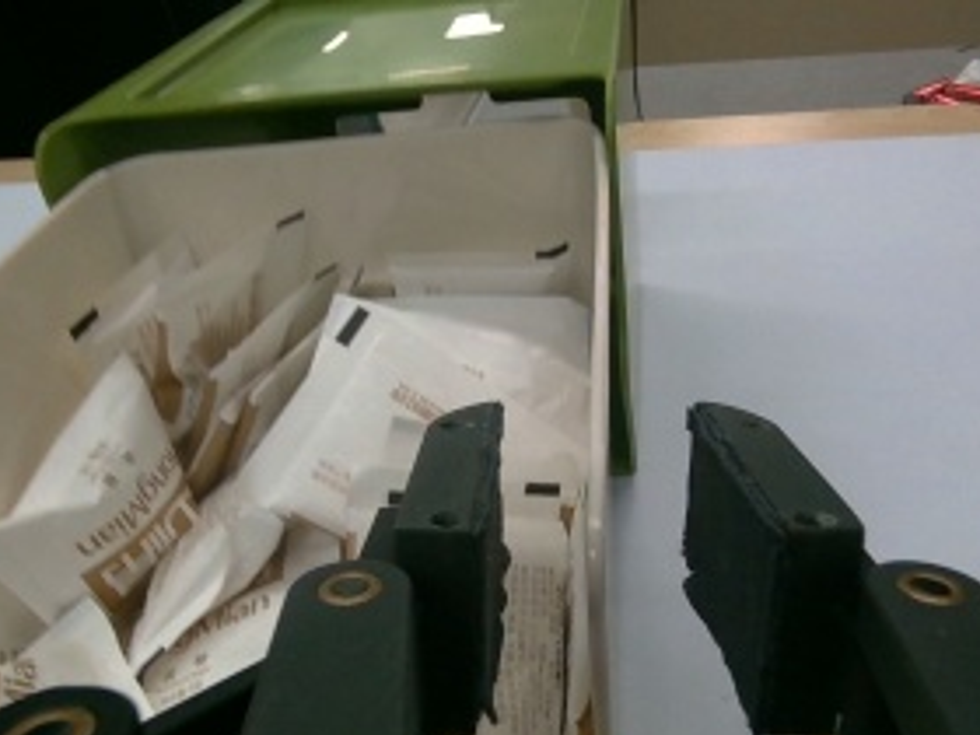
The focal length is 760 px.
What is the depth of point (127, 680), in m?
0.15
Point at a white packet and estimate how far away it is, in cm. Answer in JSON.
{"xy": [99, 516], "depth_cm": 16.6}
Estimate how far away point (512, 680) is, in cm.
15.5
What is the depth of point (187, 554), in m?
0.17
